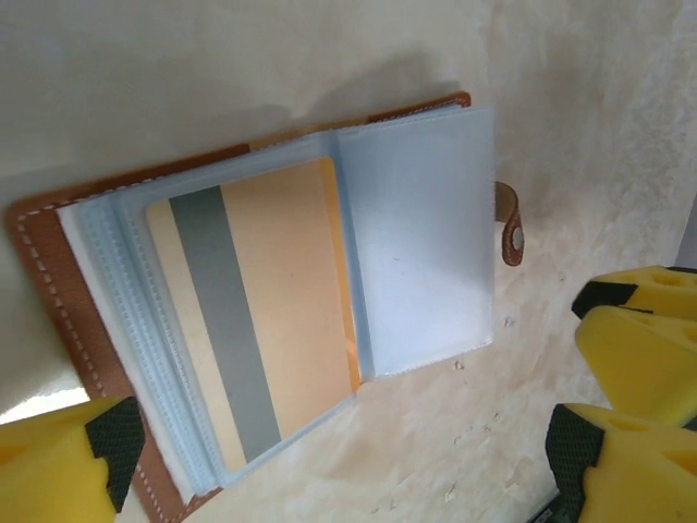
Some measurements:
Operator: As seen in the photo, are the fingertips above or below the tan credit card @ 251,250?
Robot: below
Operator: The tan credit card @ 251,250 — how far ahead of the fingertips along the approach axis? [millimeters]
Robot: 36 millimeters
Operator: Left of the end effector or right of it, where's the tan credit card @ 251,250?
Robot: left
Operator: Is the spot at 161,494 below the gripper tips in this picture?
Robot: yes
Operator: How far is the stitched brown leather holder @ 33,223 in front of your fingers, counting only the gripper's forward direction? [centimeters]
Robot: 1.6 centimeters
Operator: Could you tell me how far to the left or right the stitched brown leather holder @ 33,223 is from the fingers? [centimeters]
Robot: 6.7 centimeters left
